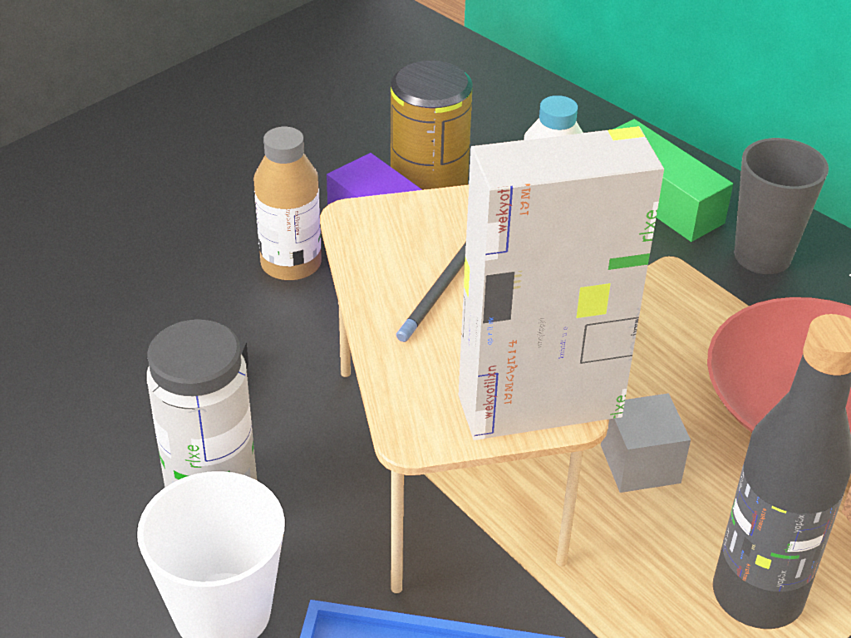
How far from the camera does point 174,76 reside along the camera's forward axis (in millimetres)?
1332

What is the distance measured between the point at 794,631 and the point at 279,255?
1.588ft

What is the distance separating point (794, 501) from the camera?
31.29 inches

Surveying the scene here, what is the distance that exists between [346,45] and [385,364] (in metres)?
0.620

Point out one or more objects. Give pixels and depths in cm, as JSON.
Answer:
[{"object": "pen", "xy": [432, 296], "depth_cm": 87.4}, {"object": "can", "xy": [431, 124], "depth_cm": 110.5}]

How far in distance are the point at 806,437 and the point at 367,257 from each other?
1.005 ft

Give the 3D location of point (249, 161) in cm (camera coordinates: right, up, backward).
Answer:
(-15.7, 14.1, -123.4)

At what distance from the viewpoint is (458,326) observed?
2.840ft

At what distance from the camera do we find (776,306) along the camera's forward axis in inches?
41.61

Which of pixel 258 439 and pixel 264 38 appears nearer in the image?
pixel 258 439

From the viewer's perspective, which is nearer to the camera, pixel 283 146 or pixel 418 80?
pixel 283 146

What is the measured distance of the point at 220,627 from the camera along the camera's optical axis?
2.735ft

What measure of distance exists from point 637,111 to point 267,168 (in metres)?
0.620

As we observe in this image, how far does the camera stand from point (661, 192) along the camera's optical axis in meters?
1.166

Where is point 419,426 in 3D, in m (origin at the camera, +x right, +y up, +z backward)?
(-0.004, -0.062, -0.803)

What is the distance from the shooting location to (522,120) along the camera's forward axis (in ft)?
4.229

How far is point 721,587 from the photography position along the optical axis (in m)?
0.883

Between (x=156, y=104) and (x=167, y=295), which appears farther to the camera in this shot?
(x=156, y=104)
